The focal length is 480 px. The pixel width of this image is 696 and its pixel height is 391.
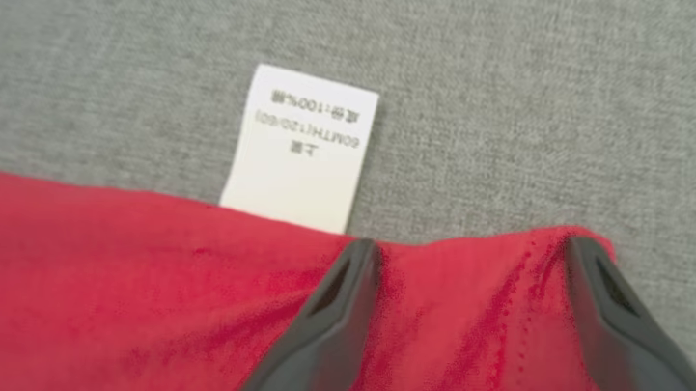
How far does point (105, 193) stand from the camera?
11.6 centimetres

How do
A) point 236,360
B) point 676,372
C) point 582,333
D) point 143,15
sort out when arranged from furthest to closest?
1. point 143,15
2. point 236,360
3. point 582,333
4. point 676,372

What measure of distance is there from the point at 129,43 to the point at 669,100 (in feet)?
0.408

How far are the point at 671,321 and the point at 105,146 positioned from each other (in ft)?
0.411

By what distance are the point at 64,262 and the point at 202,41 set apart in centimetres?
5.7

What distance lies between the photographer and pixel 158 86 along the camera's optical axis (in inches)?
4.72

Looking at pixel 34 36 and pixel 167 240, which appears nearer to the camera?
pixel 167 240

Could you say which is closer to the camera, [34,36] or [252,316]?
[252,316]

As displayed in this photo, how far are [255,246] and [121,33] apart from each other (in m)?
0.063

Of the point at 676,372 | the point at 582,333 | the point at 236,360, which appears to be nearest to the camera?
the point at 676,372

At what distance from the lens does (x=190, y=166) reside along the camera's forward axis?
11.2 centimetres

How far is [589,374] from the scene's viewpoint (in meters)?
0.076

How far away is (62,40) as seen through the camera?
130 millimetres

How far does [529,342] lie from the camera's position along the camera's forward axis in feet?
0.287

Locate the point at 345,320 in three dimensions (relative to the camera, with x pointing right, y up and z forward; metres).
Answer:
(0.000, -0.021, 0.080)

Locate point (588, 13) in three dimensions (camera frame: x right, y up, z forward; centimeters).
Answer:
(5.5, 4.2, 10.2)

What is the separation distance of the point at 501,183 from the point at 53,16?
0.116 metres

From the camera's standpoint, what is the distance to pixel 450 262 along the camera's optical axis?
0.095 meters

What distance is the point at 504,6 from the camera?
10.7cm

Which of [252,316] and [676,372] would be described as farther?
[252,316]

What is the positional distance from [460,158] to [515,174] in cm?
1.2

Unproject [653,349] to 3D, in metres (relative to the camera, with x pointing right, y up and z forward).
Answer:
(0.044, -0.023, 0.062)

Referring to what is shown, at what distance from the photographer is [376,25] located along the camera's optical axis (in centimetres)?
11.2
